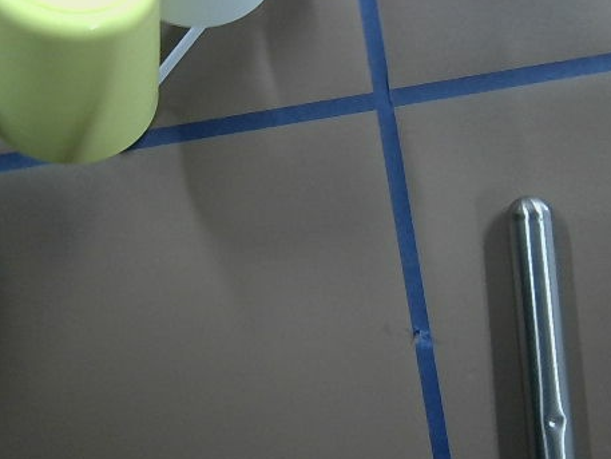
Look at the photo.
Operator: The steel muddler located at [547, 361] — depth in centimeters? Round it. Digits only.
Robot: 33
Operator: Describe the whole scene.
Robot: A grayish-brown surface is divided into sections by blue lines that cross each other. A shiny metal rod with a rounded end lies on the right, and a yellow-green rounded object is in the upper left. Next to the yellow-green object, part of a whitish object and a thin pale strip are visible at the top.
Operator: What's the camera depth reading for pixel [147, 216] in centimeters? Round it. Digits only.
Robot: 35
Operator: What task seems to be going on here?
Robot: It isn't clear from this one photo, but the camera may be positioned to handle objects on a surface marked with blue lines.
Operator: At what distance from the camera does pixel [159, 416] appear in centimeters? Round it. Digits only.
Robot: 36
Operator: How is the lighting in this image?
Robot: Dim, with soft shadows.
